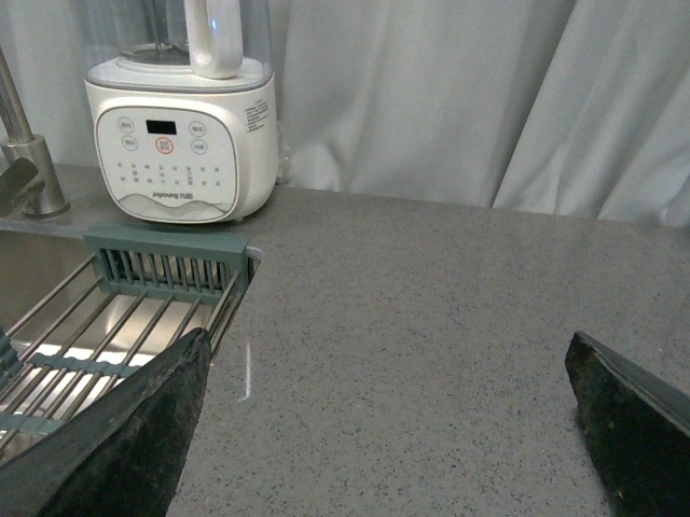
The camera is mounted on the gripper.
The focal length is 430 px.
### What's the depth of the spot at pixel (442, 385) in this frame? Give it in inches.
14.1 inches or so.

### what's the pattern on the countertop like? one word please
speckled

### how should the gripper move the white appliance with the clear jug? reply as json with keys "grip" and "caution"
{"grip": "support the white base from both sides", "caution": "keep it upright and don't lift it by the jug handle alone"}

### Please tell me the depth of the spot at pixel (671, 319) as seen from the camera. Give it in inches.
The camera is 18.0 inches from the spot at pixel (671, 319).

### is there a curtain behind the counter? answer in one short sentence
yes, a pale curtain hangs behind the counter.

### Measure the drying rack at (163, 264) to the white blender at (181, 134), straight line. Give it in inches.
It comes to 6.7 inches.

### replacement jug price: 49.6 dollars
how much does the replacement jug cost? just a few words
49.6 dollars

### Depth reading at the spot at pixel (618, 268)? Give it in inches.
About 21.1 inches from the camera.

